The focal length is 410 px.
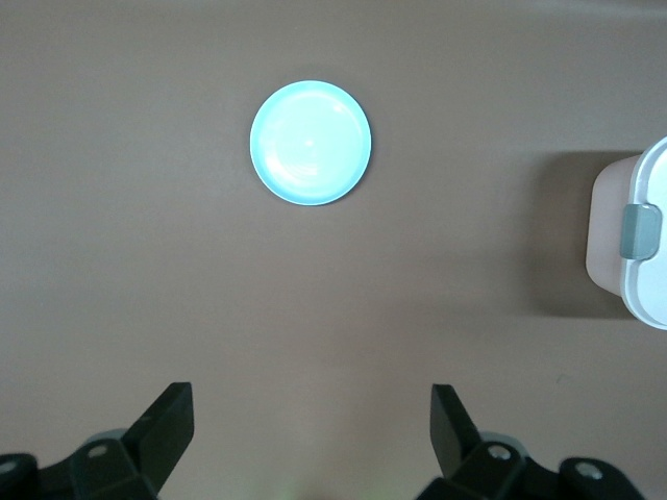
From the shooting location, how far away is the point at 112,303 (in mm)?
685

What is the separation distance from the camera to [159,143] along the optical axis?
25.35 inches

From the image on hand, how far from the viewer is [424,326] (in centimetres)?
65.6

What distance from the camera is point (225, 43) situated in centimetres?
61.8

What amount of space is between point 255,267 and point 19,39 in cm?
51.9

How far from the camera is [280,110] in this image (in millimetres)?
618

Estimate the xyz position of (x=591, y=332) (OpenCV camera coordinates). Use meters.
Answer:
(0.407, 0.125, 0.640)

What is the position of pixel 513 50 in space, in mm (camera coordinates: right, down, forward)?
(261, -302, 593)

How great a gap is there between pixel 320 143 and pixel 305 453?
52.4cm

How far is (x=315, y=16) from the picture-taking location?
0.605 metres

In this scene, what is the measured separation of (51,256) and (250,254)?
345 mm

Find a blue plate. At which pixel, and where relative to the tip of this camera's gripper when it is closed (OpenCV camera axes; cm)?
[311,142], offset (-2.9, -23.6, 45.9)

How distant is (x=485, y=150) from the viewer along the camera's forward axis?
0.614m

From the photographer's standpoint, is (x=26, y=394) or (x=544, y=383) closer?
(x=544, y=383)

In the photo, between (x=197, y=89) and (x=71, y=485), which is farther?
(x=197, y=89)

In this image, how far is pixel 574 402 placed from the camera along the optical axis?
656 millimetres

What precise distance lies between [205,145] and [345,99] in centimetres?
23.2

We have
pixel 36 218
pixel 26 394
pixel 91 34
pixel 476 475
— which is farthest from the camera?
pixel 26 394
